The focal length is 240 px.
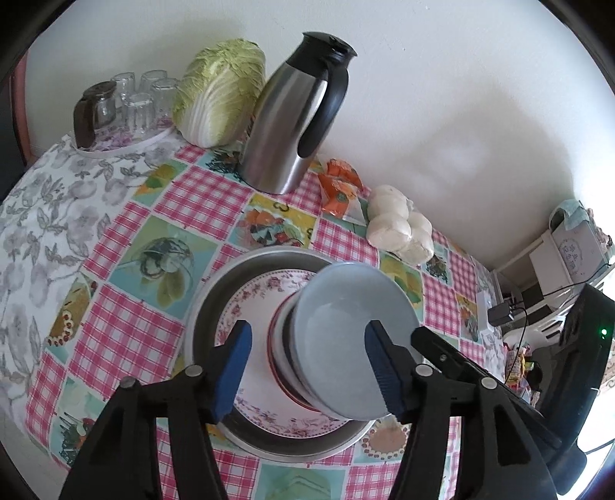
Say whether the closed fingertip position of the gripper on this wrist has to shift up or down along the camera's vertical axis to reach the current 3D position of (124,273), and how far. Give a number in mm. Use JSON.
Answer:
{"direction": "up", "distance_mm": 24}

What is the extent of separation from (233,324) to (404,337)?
0.518ft

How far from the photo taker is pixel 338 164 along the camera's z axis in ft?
1.44

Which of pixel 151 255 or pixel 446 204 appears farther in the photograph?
pixel 446 204

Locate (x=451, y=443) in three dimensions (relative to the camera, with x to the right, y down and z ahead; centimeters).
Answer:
(27.0, 33.4, 28.2)

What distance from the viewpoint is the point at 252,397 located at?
7.80 inches

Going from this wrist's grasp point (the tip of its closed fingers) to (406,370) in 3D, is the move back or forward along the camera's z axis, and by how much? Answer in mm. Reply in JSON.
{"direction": "back", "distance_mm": 52}

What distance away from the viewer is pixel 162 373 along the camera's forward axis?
7.88 inches

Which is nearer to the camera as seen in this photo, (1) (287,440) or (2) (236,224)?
(1) (287,440)

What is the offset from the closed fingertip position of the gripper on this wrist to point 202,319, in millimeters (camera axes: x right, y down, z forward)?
(-93, 14, 63)

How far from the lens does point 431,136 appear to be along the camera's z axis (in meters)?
0.42

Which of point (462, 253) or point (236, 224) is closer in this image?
point (236, 224)

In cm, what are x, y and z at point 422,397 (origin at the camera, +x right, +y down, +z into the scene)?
(3.9, 4.5, 6.4)

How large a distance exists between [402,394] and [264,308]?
0.663ft

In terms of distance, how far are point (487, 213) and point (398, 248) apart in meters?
0.39

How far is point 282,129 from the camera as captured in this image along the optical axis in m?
0.30

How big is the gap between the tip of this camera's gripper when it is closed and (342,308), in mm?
55

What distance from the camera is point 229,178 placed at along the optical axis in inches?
14.63

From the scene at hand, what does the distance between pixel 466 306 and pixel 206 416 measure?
596 mm

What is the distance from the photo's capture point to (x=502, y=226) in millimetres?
540

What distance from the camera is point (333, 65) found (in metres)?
0.20

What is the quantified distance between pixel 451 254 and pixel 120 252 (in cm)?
70.5

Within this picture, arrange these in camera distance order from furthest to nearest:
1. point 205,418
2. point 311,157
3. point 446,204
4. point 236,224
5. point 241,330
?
point 446,204
point 311,157
point 236,224
point 241,330
point 205,418

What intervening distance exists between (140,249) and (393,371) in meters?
0.31

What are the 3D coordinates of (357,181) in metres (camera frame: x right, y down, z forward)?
(0.104, -0.170, 0.456)

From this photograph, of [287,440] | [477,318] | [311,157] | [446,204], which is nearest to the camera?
[287,440]

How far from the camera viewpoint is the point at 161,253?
0.860 ft
